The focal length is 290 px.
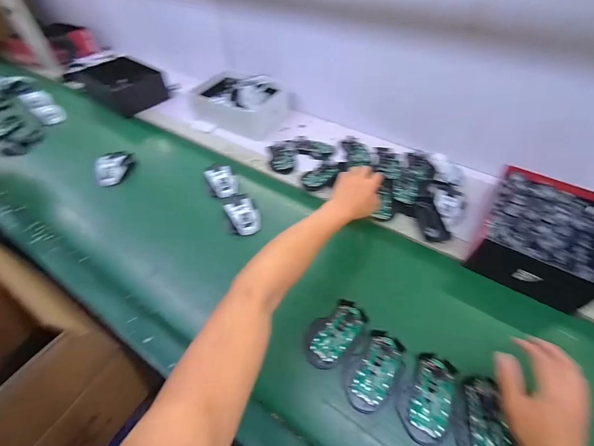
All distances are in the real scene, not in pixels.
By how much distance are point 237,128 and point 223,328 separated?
0.671 meters

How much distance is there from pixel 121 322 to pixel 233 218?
269mm

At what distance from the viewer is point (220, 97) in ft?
2.745

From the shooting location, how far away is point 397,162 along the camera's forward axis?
75.7 cm

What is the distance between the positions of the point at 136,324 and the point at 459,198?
0.671 metres

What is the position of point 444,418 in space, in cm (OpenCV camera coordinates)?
(20.1, 26.5, 39.6)

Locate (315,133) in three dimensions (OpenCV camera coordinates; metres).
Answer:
(0.055, -0.267, 0.869)

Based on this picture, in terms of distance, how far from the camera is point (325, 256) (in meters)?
0.626

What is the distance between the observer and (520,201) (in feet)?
1.861

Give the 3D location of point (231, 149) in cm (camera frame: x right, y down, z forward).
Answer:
(-17.8, -20.1, 79.3)

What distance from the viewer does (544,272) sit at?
0.469 meters

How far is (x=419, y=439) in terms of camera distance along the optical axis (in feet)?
1.263

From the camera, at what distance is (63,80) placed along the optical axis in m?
1.036

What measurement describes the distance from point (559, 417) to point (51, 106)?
135.7cm

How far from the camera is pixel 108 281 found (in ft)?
1.801

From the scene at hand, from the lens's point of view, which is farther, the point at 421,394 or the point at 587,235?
the point at 587,235

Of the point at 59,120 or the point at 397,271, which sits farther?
the point at 59,120

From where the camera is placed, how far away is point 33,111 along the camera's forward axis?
869 millimetres

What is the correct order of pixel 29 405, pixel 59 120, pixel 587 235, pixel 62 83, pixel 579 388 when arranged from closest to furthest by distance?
pixel 579 388 → pixel 29 405 → pixel 587 235 → pixel 59 120 → pixel 62 83

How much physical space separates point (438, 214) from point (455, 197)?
6.2cm

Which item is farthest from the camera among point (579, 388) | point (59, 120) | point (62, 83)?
point (62, 83)

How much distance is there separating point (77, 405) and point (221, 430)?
1.479 ft

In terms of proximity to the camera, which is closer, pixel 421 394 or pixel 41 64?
pixel 421 394
